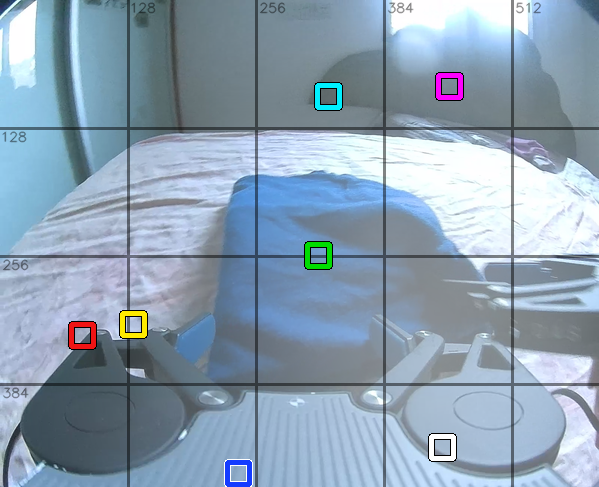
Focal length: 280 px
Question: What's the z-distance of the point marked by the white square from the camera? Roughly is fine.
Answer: 4 cm

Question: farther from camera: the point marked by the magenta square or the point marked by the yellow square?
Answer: the point marked by the magenta square

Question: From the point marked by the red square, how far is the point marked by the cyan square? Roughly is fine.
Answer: 149 cm

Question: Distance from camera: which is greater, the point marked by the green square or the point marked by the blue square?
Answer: the point marked by the green square

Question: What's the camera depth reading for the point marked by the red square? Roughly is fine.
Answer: 17 cm

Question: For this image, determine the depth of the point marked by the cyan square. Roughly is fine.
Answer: 132 cm

